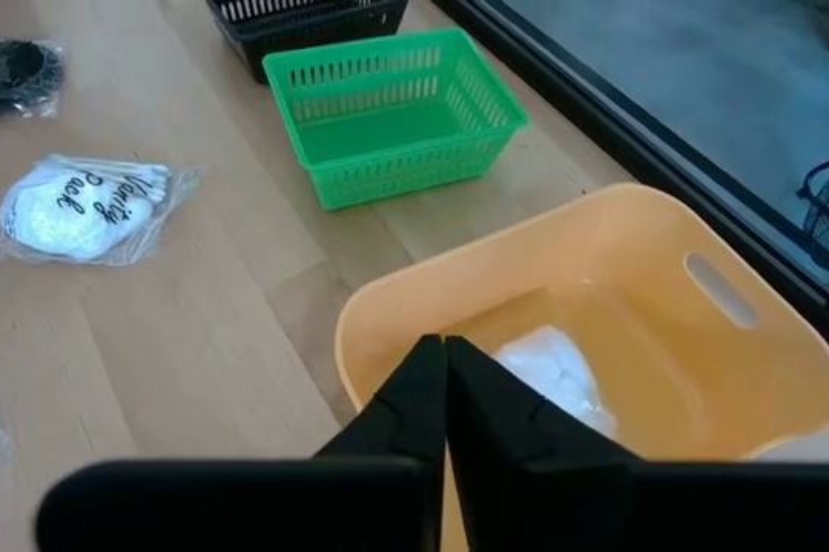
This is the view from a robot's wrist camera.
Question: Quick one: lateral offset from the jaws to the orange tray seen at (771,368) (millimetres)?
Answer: Seen from the wrist camera, the orange tray seen at (771,368) is offset from the fingertips by 173 mm to the right.

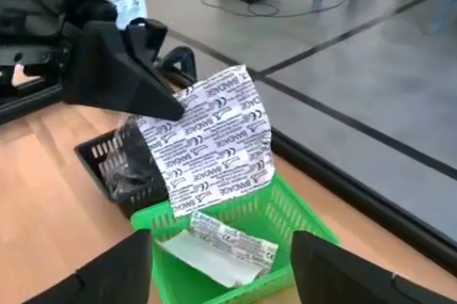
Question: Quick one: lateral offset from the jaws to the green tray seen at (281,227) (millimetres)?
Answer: Seen from the wrist camera, the green tray seen at (281,227) is offset from the fingertips by 81 mm to the right.

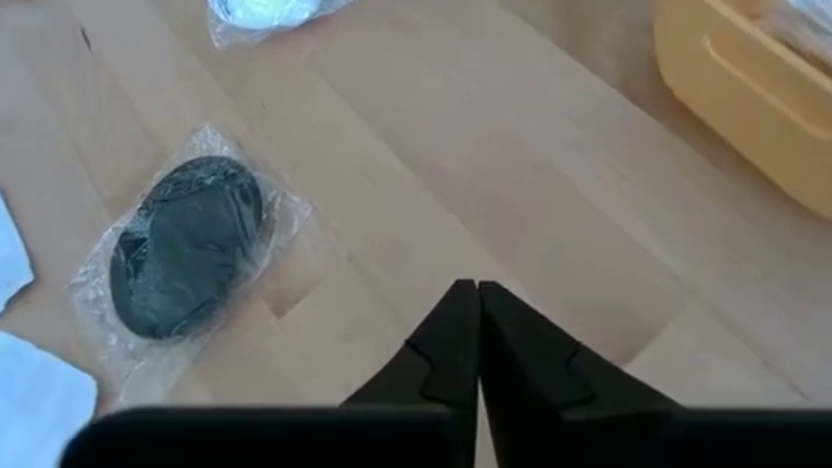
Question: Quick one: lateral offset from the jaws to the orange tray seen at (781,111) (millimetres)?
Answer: Seen from the wrist camera, the orange tray seen at (781,111) is offset from the fingertips by 97 mm to the right.

